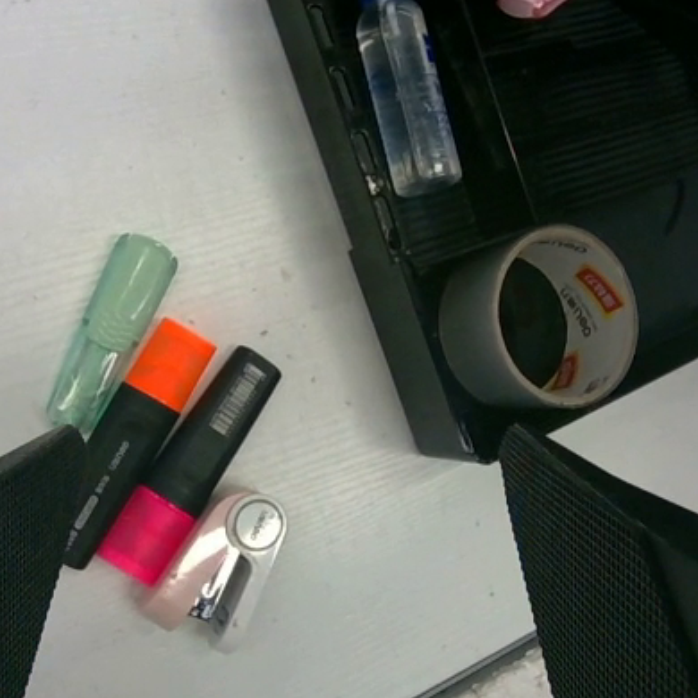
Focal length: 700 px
(1) In top-left-origin pixel coordinates, is the y of the blue-capped bottle at pixel column 396, row 51 minus the y of the translucent pale-green highlighter at pixel column 138, row 272 negative or positive?
Solution: Negative.
(2) A graduated filter darkens the photo progressively toward its bottom edge. Which of the translucent pale-green highlighter at pixel column 138, row 272 or the blue-capped bottle at pixel column 396, row 51 gets darkened more?
Solution: The translucent pale-green highlighter.
(3) Suppose the photo fades out column by column, beginning on the left. Is the translucent pale-green highlighter at pixel column 138, row 272 gone before the middle of the picture?
Solution: Yes.
(4) Nudging the blue-capped bottle at pixel column 396, row 51 sideways with fingers on its left side in the camera's view: toward the gripper or away from the gripper?
Solution: Away from the gripper.
(5) Sweeping the gripper from the image's right edge toward its left edge, which object does it meet first, the blue-capped bottle at pixel column 396, row 51 or the translucent pale-green highlighter at pixel column 138, row 272?
Solution: The blue-capped bottle.
